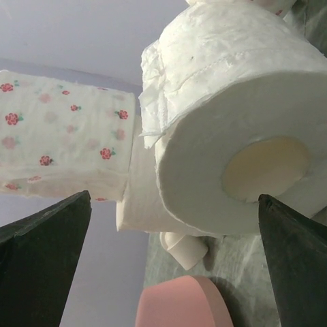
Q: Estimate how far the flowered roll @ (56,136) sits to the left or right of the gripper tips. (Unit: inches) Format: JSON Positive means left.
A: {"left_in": 3.7}
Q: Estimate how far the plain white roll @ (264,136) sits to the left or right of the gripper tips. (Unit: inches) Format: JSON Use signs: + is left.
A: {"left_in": -1.5}
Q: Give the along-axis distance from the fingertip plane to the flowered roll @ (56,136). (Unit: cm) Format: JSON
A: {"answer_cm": 8.3}
